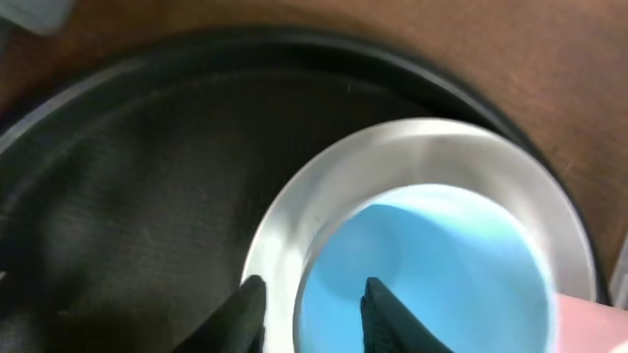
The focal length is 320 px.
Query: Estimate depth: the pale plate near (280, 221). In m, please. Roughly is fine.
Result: The camera is 0.15 m from the pale plate near (280, 221).
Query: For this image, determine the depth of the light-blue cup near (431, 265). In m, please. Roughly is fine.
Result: Looks like 0.17 m.
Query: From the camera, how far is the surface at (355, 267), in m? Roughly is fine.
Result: It's 0.17 m away.
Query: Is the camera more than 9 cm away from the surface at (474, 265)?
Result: Yes.
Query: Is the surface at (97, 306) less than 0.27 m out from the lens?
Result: Yes.
